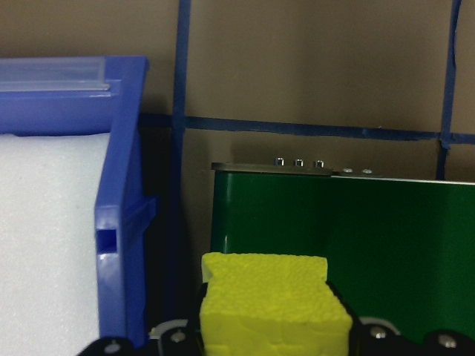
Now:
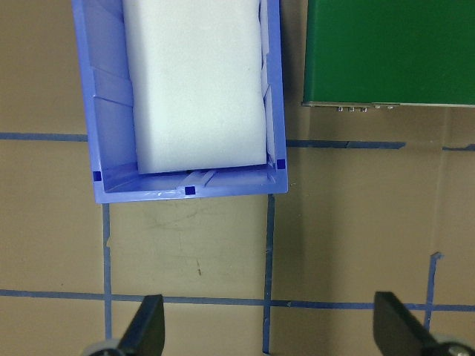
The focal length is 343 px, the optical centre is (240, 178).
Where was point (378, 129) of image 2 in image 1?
out of view
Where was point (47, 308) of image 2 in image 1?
out of view
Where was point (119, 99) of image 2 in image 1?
out of view
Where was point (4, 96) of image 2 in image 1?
out of view
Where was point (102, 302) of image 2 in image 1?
out of view
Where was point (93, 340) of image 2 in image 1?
out of view
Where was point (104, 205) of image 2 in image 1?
out of view
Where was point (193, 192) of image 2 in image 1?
out of view
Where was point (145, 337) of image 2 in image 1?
on the gripper
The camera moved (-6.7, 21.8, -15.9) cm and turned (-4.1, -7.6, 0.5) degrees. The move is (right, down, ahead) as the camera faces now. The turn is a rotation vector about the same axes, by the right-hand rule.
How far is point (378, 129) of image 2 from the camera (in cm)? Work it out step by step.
In image 1: out of view, so can't triangulate
Depth by eye ≈ 47.6 cm
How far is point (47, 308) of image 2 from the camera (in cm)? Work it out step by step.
In image 1: out of view, so can't triangulate
Depth by eye ≈ 53.2 cm
